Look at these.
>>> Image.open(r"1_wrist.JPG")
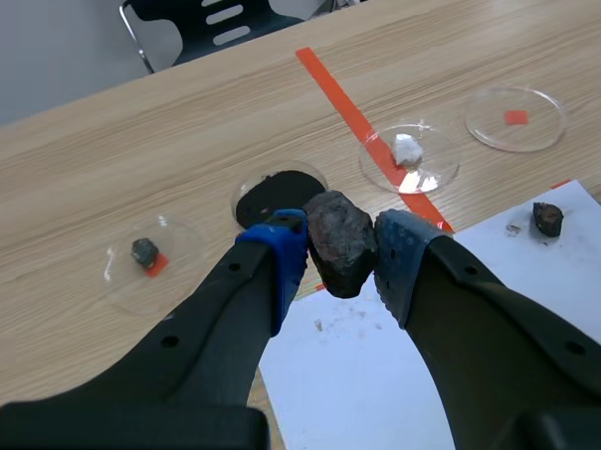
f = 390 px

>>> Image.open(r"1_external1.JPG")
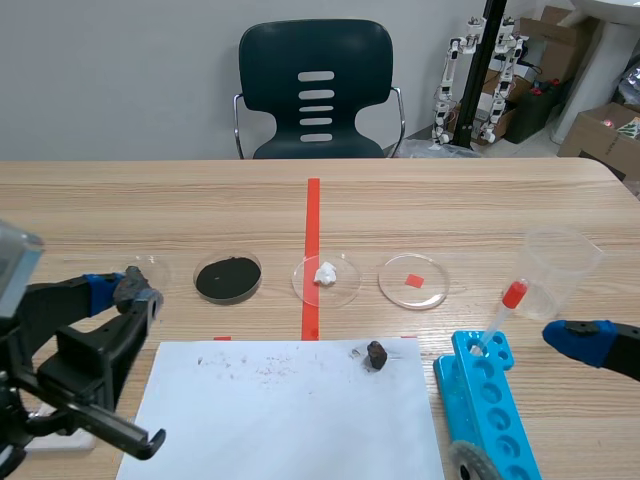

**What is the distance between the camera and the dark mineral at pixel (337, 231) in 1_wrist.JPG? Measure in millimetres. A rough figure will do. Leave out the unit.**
127

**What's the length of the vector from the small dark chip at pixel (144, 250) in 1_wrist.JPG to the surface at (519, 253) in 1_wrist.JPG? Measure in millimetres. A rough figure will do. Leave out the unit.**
300

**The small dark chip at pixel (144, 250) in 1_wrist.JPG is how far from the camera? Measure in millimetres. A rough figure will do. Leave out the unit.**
327

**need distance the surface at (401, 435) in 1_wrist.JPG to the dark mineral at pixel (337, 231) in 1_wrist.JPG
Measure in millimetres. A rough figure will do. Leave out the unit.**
177

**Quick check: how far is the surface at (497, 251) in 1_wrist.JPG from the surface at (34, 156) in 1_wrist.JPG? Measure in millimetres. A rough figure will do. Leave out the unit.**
495

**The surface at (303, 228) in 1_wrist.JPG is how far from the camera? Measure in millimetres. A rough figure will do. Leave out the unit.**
131

